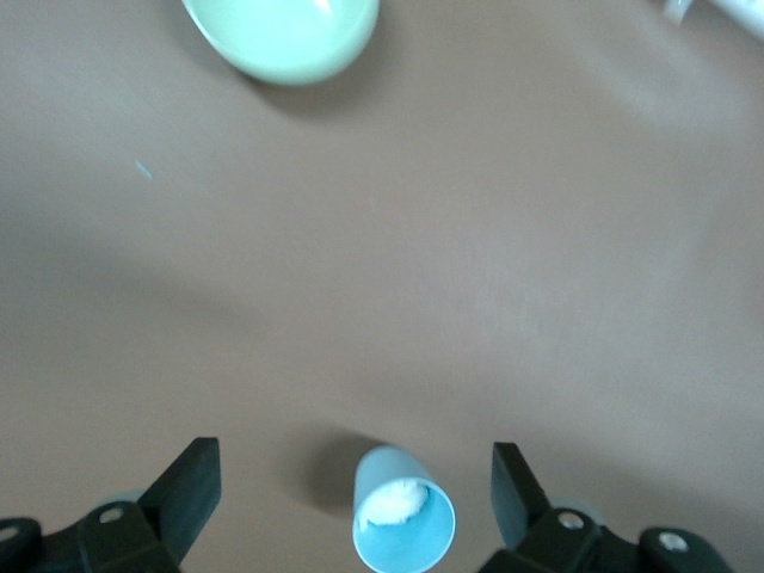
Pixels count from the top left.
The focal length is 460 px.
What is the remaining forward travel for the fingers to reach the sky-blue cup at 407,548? 6.7 in
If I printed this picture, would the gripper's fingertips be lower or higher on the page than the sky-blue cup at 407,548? Higher
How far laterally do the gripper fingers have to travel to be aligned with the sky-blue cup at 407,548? Right 1.0 in
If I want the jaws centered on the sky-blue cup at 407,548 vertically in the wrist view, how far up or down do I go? Down 5.8 in
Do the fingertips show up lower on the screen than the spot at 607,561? No
